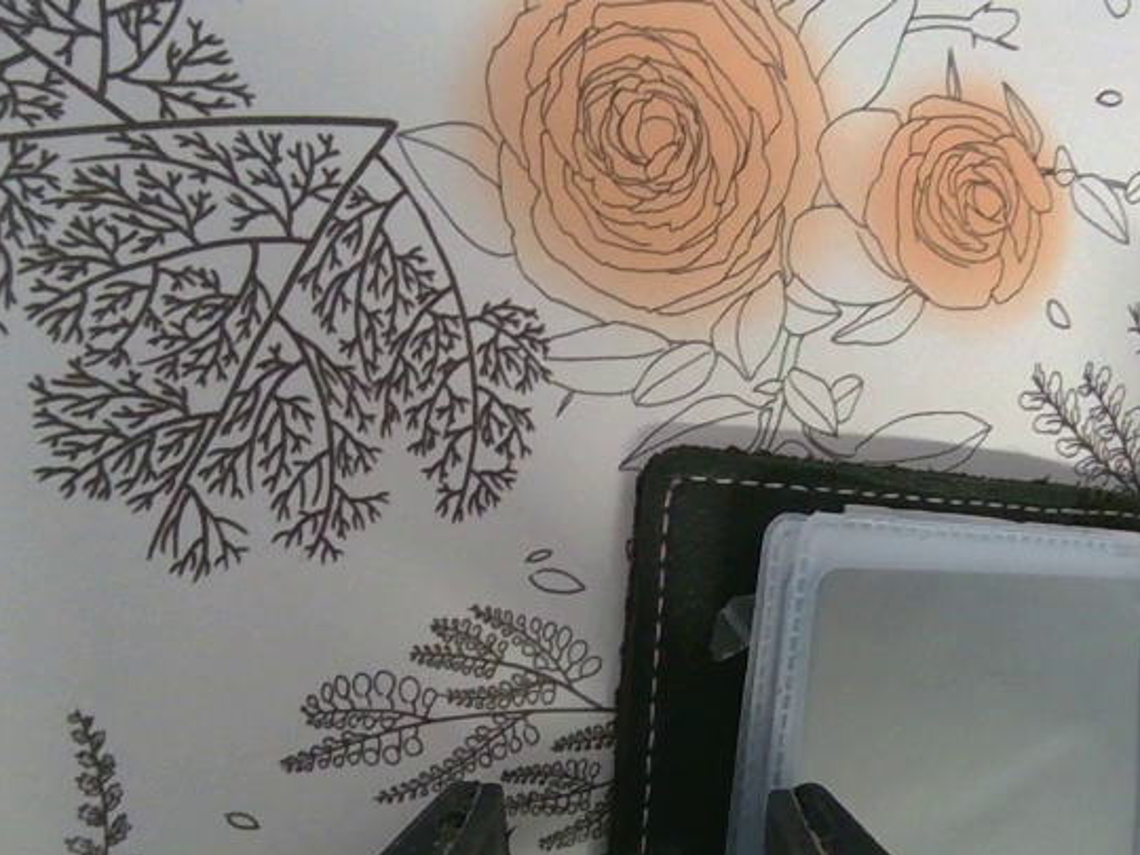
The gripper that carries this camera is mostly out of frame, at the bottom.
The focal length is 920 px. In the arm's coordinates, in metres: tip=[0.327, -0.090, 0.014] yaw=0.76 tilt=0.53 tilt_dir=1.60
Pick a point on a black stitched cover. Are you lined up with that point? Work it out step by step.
Black stitched cover: at (682, 634)
Where the gripper would land: (615, 809)
Error right in the image ≈ 0.007 m
Error up in the image ≈ 0.019 m
Image right, in the arm's axes = (cos(yaw), sin(yaw)) = (cos(0.76), sin(0.76)) = (0.725, 0.689)
Image up, in the arm's axes = (-sin(yaw), cos(yaw)) = (-0.689, 0.725)
Move = error right * image right + error up * image up = 0.007 * (0.725, 0.689) + 0.019 * (-0.689, 0.725) = (-0.008, 0.019) m
New position = tip + move = (0.327, -0.090) + (-0.008, 0.019) = (0.319, -0.071) m
Length of the move = sqrt((-0.008)^2 + 0.019^2) = 0.021 m
Lined up (within 0.02 m)? 0.021 >= 0.02, so no
